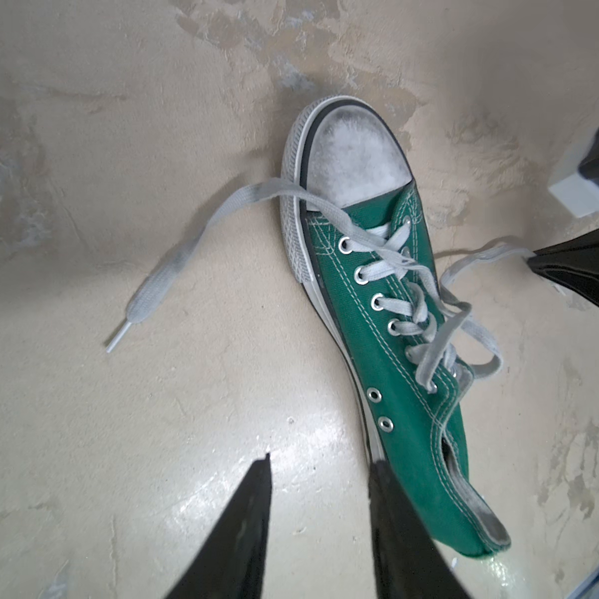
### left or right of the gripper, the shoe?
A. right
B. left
A

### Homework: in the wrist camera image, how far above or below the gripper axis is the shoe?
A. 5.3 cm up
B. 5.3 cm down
A

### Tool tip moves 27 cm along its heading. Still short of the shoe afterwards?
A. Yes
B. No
B

